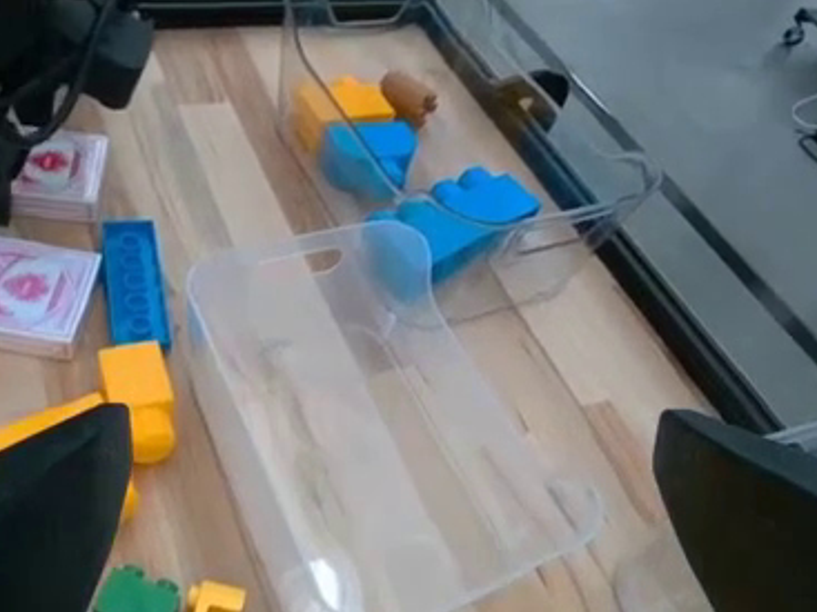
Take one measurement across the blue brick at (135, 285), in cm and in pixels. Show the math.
Physical size ≈ 3.2 cm
Edge pixels: (105, 289), (160, 283)
Size in pixels = √((160 - 105)² + (289 - 283)²) = 55 px
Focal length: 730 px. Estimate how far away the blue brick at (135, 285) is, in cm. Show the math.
Depth = focal length · physical size / size in pixels = 730 · 3.2 / 55 = 42.5 cm
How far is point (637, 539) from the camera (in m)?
0.410
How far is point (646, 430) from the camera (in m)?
0.461
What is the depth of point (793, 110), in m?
2.705
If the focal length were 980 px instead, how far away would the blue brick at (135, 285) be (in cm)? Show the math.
Depth = focal length · physical size / size in pixels = 980 · 3.2 / 55 = 57.0 cm
